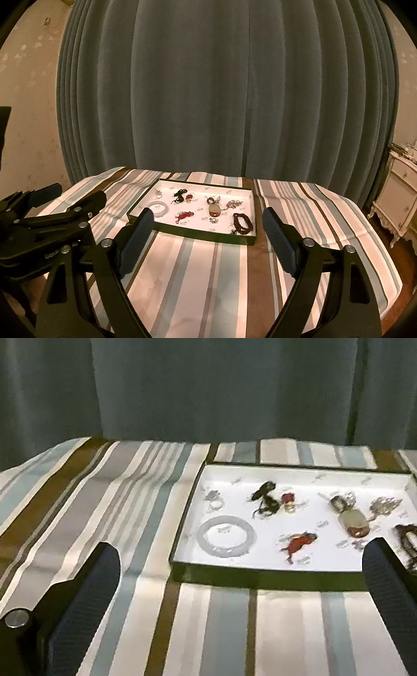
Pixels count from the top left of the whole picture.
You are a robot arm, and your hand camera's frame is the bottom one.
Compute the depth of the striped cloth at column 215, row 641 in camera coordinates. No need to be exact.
about 32 centimeters
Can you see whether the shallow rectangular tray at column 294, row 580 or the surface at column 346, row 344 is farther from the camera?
the surface at column 346, row 344
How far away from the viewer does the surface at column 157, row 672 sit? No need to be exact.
about 30 centimeters
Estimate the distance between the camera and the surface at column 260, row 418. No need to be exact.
about 84 centimeters
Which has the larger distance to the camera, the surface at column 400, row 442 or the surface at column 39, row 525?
the surface at column 400, row 442
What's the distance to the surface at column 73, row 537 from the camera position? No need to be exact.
about 44 centimeters
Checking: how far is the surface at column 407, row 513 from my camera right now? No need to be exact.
about 44 centimeters
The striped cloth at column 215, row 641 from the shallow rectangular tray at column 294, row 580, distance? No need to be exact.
about 10 centimeters
